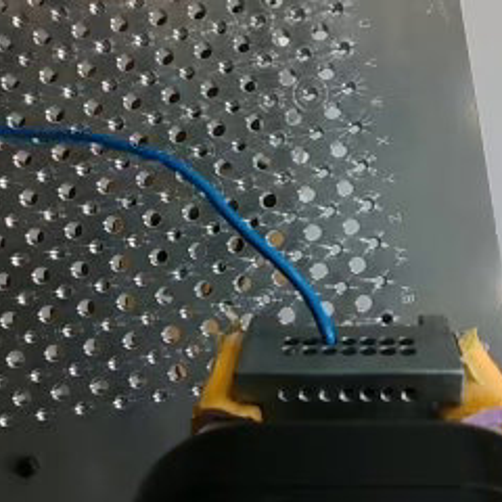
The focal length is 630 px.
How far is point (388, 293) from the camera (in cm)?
32.0
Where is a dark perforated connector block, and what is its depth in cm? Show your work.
Position in the image: (388, 375)
Opposite edges: (237, 370), (460, 367)
Apparent size = sqrt((460 - 237)^2 + (370 - 367)^2) = 223 px
Physical size ≈ 3.9 cm
Distance from the camera = focal length * physical size / apparent size = 630 * 3.9 / 223 = 11.0 cm
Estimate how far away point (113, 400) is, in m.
0.321
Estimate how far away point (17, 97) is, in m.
0.322
